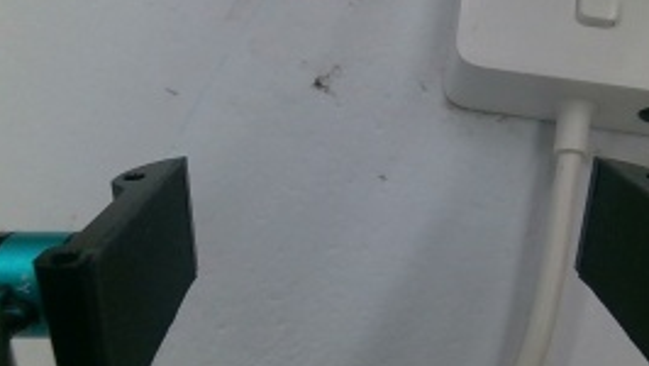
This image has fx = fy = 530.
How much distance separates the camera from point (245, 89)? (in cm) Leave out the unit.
20.4

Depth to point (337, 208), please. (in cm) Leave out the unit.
18.5

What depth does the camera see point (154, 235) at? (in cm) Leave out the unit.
9.1

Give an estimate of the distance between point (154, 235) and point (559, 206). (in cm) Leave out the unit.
12.6

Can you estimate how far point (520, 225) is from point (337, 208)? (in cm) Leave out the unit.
6.2

